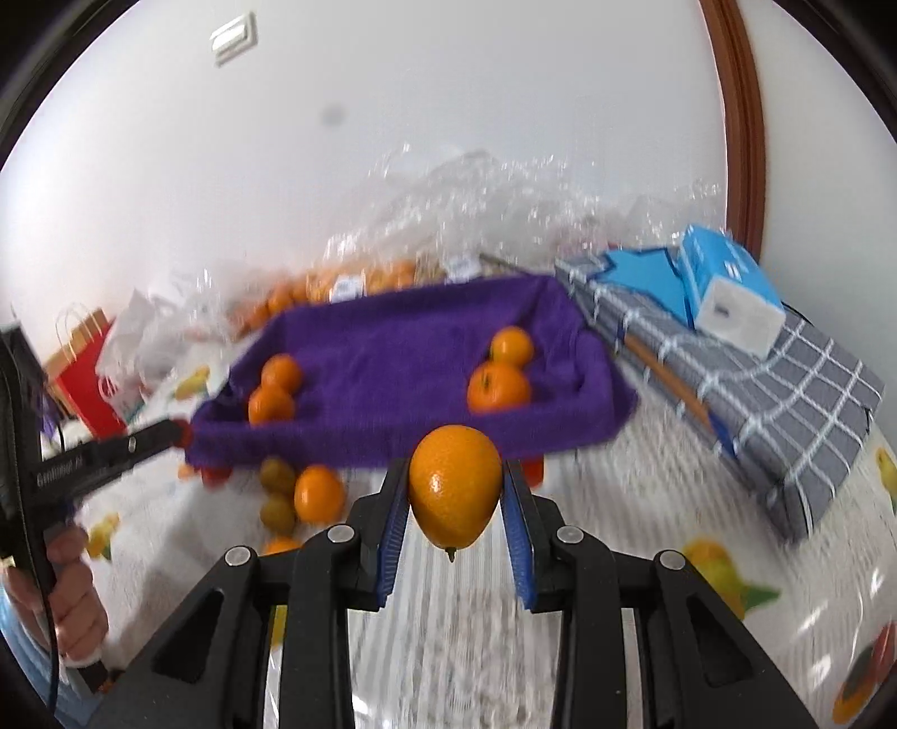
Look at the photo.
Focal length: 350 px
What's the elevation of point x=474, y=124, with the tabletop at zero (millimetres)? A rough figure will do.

209mm

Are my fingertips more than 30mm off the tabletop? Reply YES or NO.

YES

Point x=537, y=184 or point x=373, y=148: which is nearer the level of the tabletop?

point x=537, y=184

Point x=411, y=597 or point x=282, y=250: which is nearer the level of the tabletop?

point x=411, y=597

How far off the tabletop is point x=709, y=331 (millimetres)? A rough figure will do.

28mm

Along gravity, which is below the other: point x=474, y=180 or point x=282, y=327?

point x=282, y=327

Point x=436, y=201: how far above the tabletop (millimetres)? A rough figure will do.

101mm

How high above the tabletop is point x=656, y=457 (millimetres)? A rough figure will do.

0mm

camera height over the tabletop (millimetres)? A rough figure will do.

179mm

